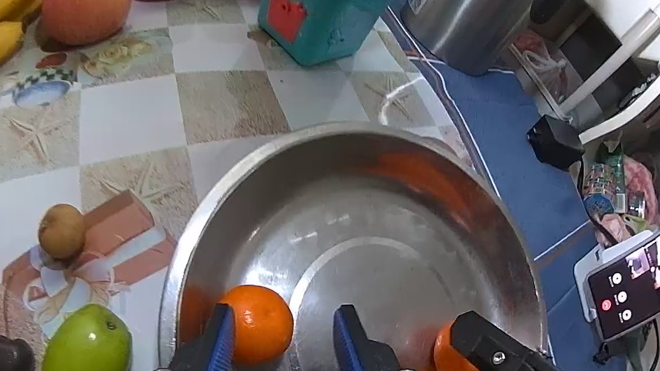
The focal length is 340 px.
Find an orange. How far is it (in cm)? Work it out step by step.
Pixel: (261, 323)
Opposite edges: (248, 284), (269, 364)
Apparent size = sqrt((269 - 248)**2 + (364 - 284)**2) = 83 px
True size ~ 3.7 cm
Distance from the camera = focal length * true size / apparent size = 340 * 3.7 / 83 = 15.2 cm
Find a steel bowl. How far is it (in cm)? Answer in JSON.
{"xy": [486, 221], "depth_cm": 20.6}
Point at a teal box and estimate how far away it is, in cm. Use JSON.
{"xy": [320, 15], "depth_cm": 20.1}
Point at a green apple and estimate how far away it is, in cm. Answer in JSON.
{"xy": [86, 351], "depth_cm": 11.7}
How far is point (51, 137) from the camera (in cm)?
17.6
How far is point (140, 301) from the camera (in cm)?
16.0
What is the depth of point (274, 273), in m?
0.181
